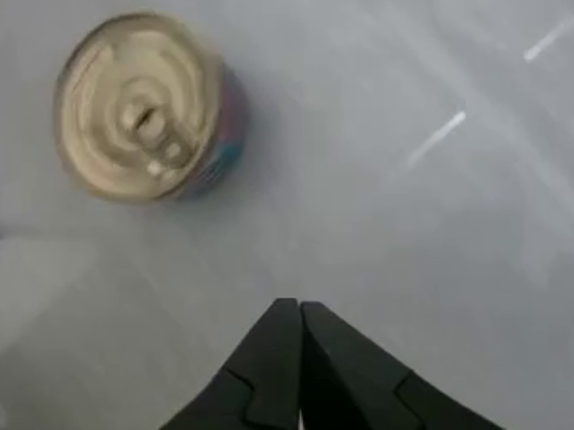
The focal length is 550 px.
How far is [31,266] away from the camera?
1.023 feet

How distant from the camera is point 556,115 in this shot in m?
0.231

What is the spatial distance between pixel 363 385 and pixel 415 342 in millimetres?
184

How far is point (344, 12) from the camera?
259 millimetres

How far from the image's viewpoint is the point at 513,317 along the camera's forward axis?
23.3 centimetres

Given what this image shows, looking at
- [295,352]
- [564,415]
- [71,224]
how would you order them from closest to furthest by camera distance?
1. [295,352]
2. [564,415]
3. [71,224]

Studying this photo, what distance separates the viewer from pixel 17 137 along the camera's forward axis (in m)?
0.317

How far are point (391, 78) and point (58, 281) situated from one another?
0.693 ft

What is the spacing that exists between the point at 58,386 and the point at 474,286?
0.231 m

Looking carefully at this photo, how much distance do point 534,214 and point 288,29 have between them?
0.458 ft

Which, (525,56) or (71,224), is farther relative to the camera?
(71,224)

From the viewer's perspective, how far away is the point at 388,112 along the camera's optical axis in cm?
25.1

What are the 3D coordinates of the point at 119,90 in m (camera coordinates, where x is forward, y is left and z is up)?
(0.246, 0.077, 0.057)

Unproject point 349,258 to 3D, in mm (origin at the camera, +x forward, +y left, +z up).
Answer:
(255, -28, -20)

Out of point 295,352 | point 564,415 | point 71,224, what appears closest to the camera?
point 295,352

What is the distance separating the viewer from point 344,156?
10.12 inches

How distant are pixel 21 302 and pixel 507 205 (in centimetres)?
26.7

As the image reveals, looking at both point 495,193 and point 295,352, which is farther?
point 495,193

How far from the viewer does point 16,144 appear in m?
0.318

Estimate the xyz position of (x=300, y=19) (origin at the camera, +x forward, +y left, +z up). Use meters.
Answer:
(0.266, -0.006, 0.094)

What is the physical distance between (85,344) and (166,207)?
92 mm

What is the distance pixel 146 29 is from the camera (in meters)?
0.243

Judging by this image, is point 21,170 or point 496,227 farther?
point 21,170
